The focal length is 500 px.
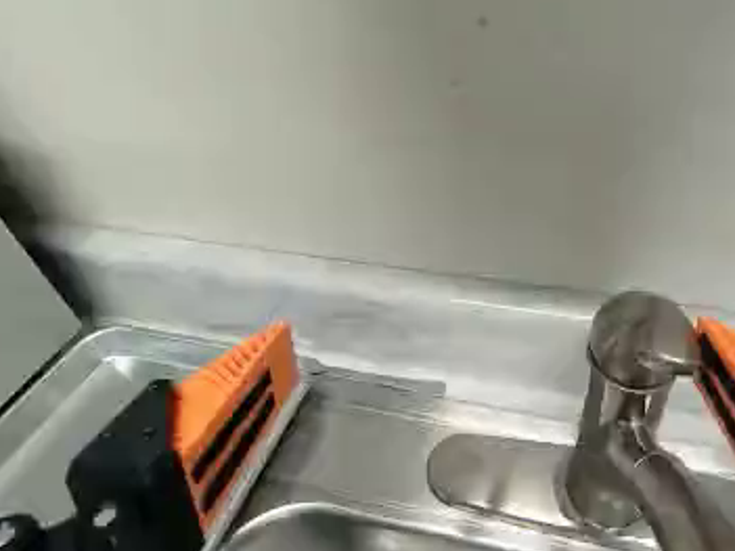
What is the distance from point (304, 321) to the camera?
0.48 m

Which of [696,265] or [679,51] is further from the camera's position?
[696,265]

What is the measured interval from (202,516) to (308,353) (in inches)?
14.00

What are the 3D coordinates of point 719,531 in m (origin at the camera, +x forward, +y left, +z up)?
(0.157, -0.119, -0.088)

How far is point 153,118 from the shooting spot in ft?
1.36

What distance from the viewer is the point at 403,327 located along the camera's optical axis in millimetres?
435

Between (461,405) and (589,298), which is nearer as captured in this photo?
(589,298)

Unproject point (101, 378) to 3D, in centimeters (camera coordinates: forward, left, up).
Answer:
(53.9, 23.5, -9.0)

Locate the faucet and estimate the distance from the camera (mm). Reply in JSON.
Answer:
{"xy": [618, 415], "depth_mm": 253}

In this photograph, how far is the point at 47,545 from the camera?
0.13 meters

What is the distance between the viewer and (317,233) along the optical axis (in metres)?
0.44

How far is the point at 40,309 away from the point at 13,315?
0.069 ft

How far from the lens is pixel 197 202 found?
46.4 cm

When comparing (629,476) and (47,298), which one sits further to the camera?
(47,298)

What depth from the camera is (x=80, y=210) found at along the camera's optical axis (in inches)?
21.02

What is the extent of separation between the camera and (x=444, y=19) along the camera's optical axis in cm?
27.0

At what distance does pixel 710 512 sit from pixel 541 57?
0.23m

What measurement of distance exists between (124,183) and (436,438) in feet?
1.12
